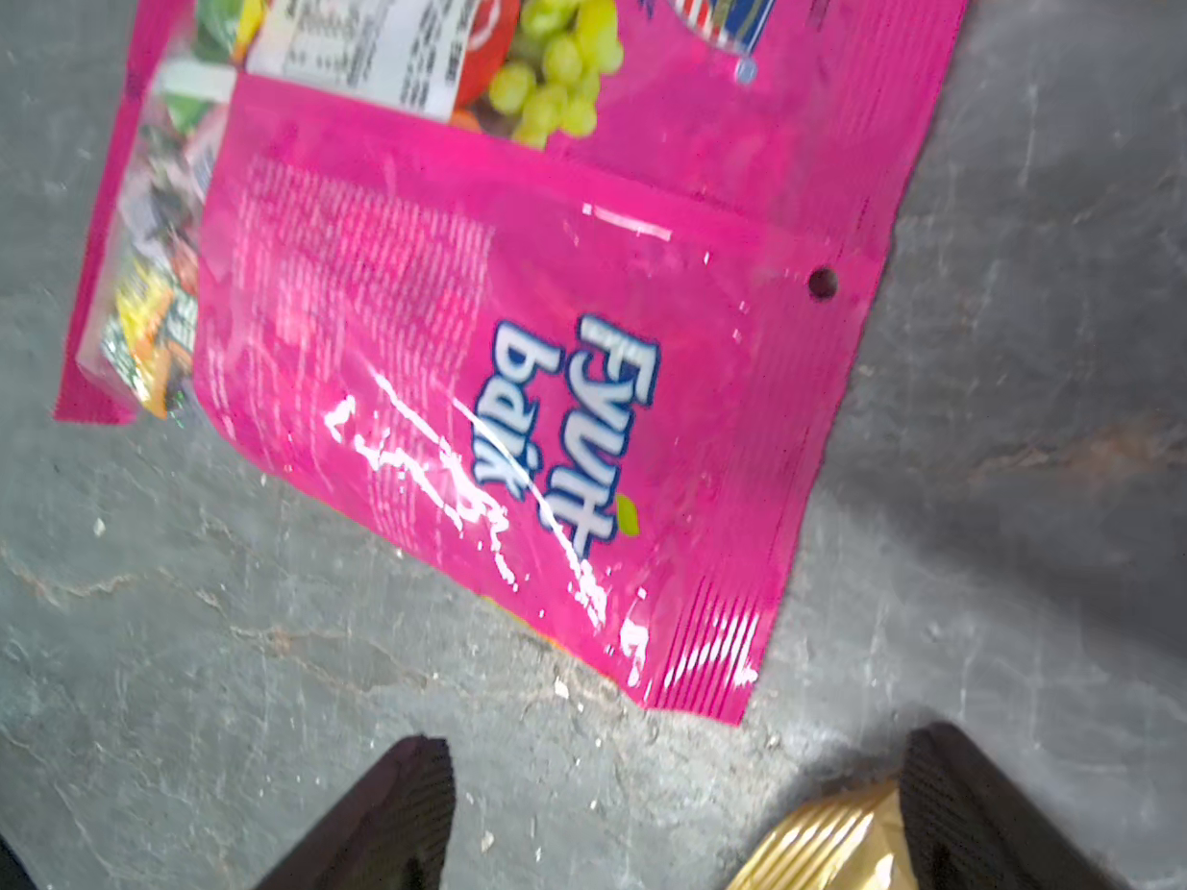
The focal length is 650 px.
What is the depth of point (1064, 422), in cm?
14.7
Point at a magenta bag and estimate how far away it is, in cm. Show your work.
Location: (532, 352)
Edge pixels: (231, 100), (872, 299)
Size in the image = √((872 - 231)² + (299 - 100)²) = 671 px
Real size ≈ 18.6 cm
Depth = focal length · real size / size in the image = 650 · 18.6 / 671 = 18.0 cm
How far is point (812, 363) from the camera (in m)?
0.164
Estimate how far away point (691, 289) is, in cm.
16.3
